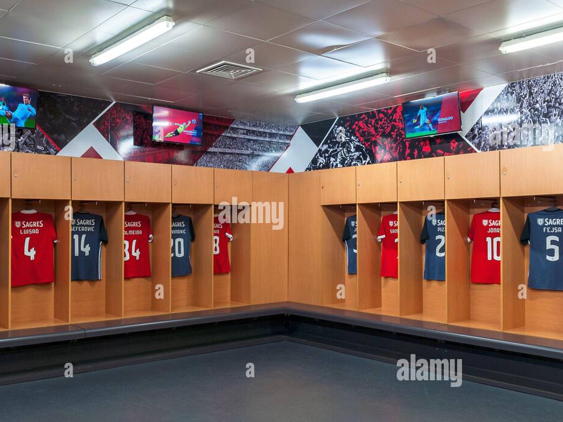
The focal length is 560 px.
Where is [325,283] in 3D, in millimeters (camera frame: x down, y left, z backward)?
(982, -586, -7579)

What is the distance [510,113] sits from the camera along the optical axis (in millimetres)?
6365

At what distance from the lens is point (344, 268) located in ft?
25.7

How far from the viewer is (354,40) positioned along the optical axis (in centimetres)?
506

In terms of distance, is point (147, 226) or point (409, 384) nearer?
point (409, 384)

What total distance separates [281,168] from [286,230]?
1.13m

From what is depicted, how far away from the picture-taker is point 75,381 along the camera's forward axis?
505 cm

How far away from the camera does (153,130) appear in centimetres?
714

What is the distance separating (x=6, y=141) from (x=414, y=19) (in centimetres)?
433

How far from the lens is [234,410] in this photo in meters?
4.19

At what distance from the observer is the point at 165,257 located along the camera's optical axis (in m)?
6.76

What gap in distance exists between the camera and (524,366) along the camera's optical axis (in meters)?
5.00

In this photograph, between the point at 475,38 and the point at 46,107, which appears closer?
the point at 475,38

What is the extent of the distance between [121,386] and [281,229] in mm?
3662

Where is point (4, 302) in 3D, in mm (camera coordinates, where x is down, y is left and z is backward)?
(933, 2827, -5524)

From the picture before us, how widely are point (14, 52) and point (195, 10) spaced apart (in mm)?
1907

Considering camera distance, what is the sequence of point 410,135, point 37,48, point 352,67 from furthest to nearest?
point 410,135 > point 352,67 > point 37,48

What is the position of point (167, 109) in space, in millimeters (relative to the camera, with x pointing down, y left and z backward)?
(-1308, 1484, -7255)

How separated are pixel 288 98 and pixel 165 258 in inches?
98.2

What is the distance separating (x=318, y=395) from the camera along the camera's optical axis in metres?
4.66

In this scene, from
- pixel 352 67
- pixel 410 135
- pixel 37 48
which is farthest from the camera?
pixel 410 135

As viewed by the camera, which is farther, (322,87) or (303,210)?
(303,210)

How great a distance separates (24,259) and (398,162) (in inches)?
173
